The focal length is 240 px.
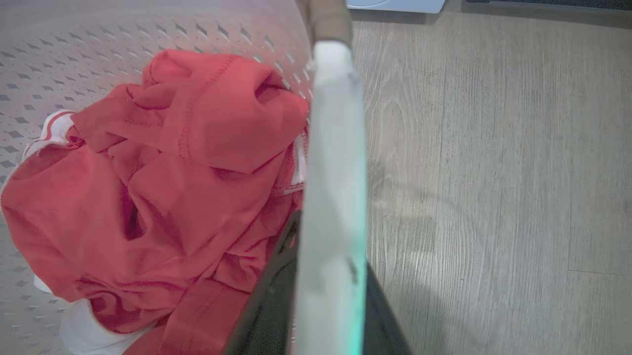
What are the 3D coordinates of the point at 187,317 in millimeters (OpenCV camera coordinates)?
(-71, 80, 136)

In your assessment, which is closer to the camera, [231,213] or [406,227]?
[231,213]

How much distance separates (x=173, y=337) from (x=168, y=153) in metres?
0.103

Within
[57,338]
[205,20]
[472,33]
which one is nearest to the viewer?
[205,20]

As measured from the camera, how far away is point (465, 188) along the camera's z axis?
1.083 feet

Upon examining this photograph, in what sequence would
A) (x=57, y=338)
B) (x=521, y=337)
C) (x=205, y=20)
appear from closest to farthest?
(x=205, y=20) < (x=57, y=338) < (x=521, y=337)

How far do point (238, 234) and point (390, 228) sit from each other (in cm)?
24.6

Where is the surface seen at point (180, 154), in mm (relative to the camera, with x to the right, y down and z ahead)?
(-65, -11, 119)

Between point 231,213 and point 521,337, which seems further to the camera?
point 521,337

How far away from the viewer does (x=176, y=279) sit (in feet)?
0.488

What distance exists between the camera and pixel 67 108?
0.588 feet

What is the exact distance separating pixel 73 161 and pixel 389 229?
12.96 inches

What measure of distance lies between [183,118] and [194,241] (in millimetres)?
71

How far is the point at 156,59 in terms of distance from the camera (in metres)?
0.129

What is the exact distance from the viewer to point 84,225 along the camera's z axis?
146 mm

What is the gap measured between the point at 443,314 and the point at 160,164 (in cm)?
36.1

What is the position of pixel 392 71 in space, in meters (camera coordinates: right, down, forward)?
(0.117, -0.155, 0.358)

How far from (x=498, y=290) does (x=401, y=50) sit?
1.178ft

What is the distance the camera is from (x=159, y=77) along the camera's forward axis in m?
0.131

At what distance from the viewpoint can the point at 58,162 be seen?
0.160 meters

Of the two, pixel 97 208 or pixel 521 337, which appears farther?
pixel 521 337

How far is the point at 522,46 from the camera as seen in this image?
344mm

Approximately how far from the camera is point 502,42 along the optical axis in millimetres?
347
